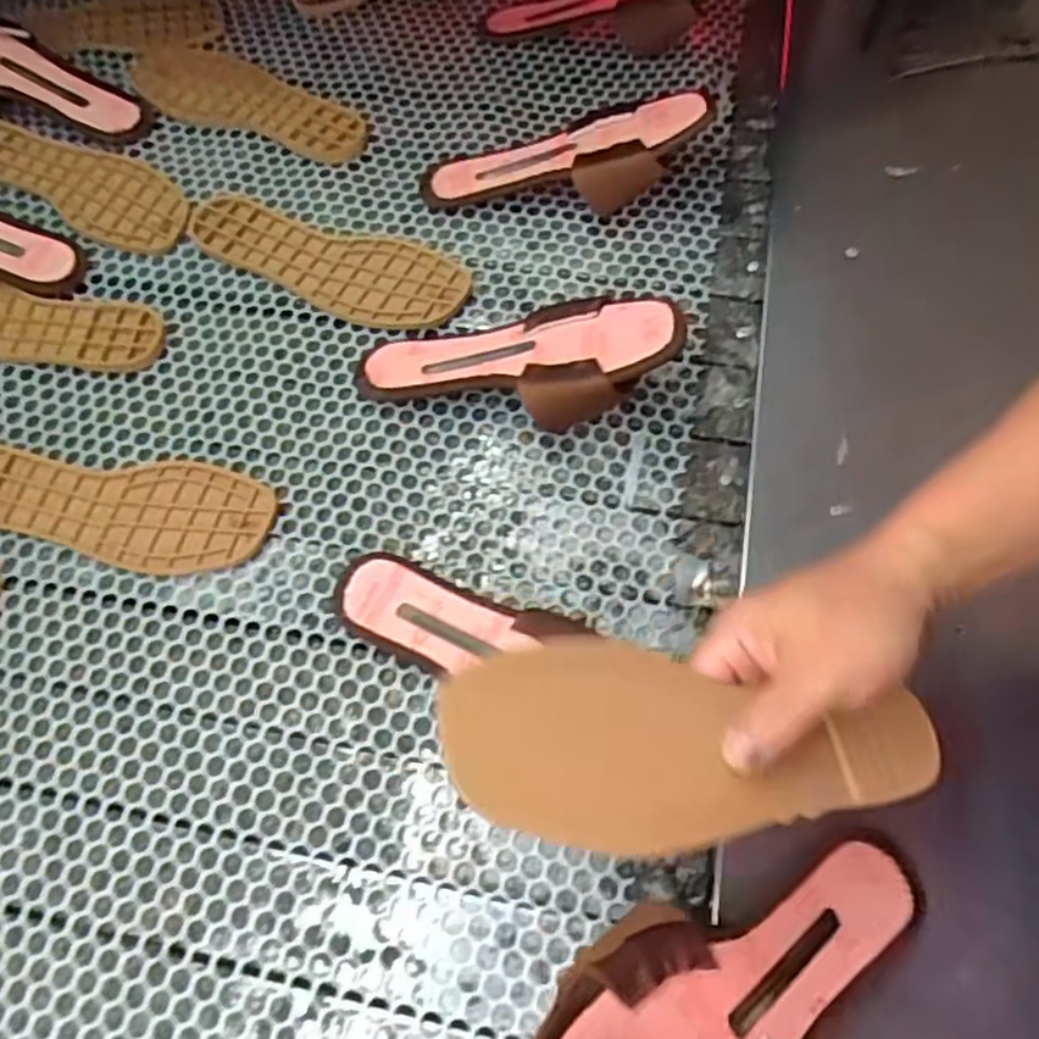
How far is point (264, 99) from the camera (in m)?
0.73
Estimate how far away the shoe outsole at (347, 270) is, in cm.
65.2
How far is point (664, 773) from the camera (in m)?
0.33
